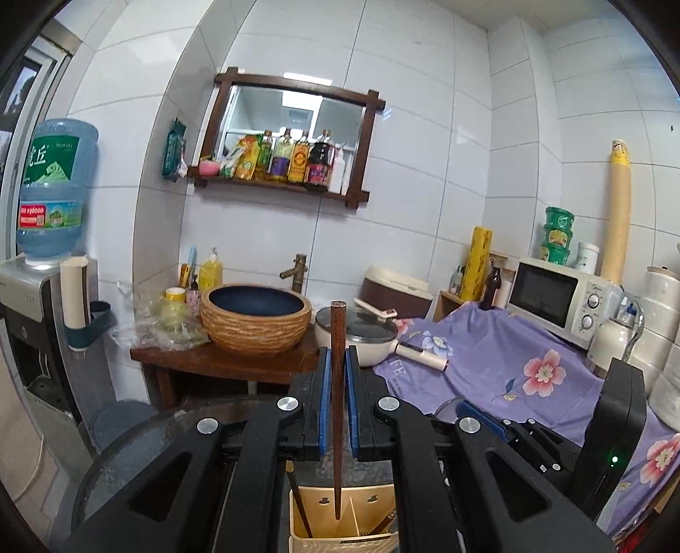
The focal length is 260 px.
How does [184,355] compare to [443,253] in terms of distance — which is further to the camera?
[443,253]

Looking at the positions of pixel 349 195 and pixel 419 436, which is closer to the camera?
pixel 419 436

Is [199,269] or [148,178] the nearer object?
[148,178]

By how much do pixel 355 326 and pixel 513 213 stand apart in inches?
37.99

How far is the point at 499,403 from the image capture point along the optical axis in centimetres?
65.4

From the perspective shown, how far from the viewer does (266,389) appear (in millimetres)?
736

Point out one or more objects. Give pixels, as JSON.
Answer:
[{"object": "wooden chopstick", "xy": [338, 383]}]

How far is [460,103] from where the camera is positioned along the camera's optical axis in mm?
1073

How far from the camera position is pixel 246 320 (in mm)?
686

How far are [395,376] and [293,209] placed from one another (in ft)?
2.51

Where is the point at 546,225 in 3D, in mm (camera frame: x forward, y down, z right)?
(823, -258, 870)

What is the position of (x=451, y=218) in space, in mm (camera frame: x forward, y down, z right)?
(1227, -350, 572)

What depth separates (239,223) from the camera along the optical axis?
1.02m

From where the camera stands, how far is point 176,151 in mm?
643

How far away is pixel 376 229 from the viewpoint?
3.804ft

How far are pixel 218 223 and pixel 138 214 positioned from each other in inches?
16.81

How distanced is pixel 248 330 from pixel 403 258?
0.81 metres

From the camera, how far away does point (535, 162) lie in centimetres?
87.3
